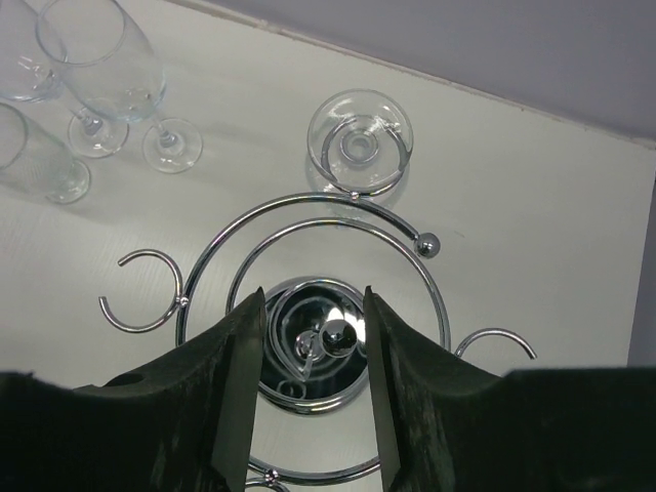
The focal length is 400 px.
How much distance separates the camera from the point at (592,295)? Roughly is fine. 46 cm
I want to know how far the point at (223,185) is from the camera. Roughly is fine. 47 cm
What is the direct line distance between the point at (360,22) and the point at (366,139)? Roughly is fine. 14 cm
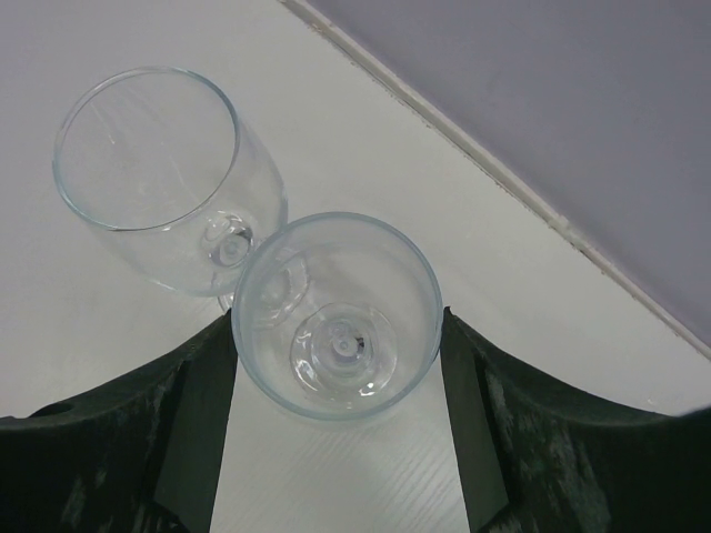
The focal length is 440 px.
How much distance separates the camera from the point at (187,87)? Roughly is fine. 15 cm
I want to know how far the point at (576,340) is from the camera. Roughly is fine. 32 cm
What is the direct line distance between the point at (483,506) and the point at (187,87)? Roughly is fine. 16 cm
